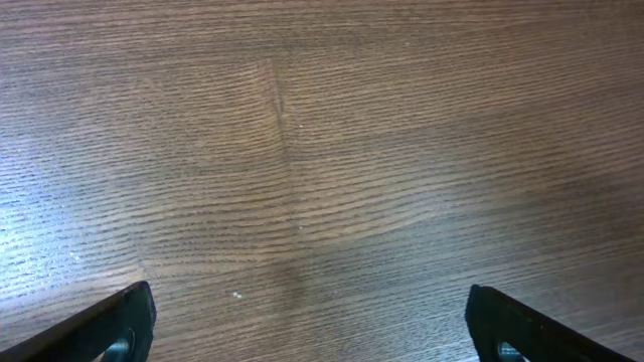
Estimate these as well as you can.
Prompt: Checking: how far is the point at (438, 195) from my camera right now?
[1] 12.5 cm [2] 18.2 cm
Response: [2] 18.2 cm

Prompt: please estimate depth for the point at (291, 180)
[1] 36.1 cm [2] 16.9 cm [3] 76.9 cm
Response: [2] 16.9 cm

Prompt: What is the depth value of the point at (370, 60)?
[1] 18.4 cm [2] 27.8 cm [3] 42.0 cm [4] 63.6 cm
Response: [1] 18.4 cm

Prompt: How much extra depth does the point at (409, 38) have over the point at (302, 325)?
[1] 1.4 cm [2] 2.7 cm [3] 0.7 cm [4] 5.2 cm
Response: [2] 2.7 cm

Prompt: Is the camera more than 8 cm away from the point at (495, 130)?
[1] No [2] Yes
Response: [2] Yes

Prompt: Give the depth of the point at (629, 220) relative to the camera.
[1] 20.0 cm [2] 28.1 cm [3] 55.3 cm [4] 39.4 cm
Response: [1] 20.0 cm

Prompt: I'd like to know the distance between the point at (629, 220) and the point at (302, 325).
[1] 20.9 cm [2] 10.9 cm [3] 5.7 cm
Response: [1] 20.9 cm

